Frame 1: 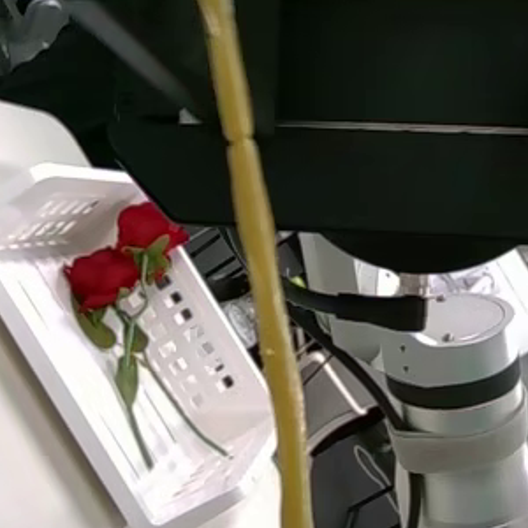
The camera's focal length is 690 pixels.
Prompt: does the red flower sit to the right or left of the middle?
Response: left

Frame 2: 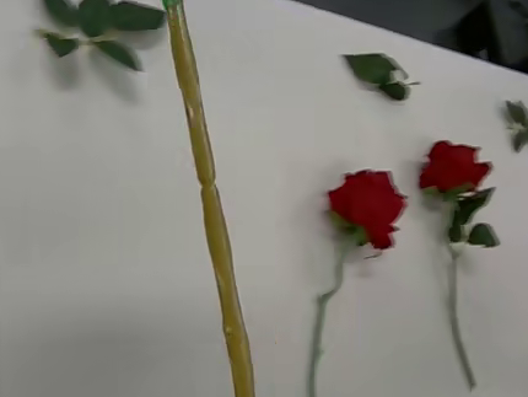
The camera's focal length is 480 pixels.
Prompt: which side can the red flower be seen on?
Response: right

